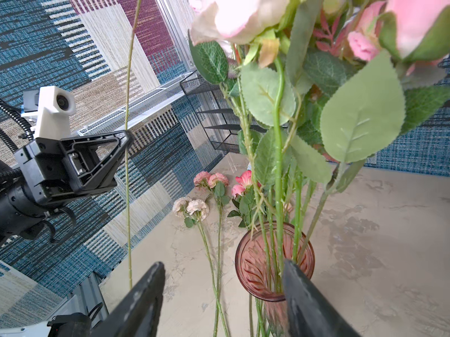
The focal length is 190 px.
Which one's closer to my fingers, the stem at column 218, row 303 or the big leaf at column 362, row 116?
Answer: The big leaf.
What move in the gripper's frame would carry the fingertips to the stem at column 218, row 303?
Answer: 1.4 cm left, 36.5 cm down, 19.4 cm forward.
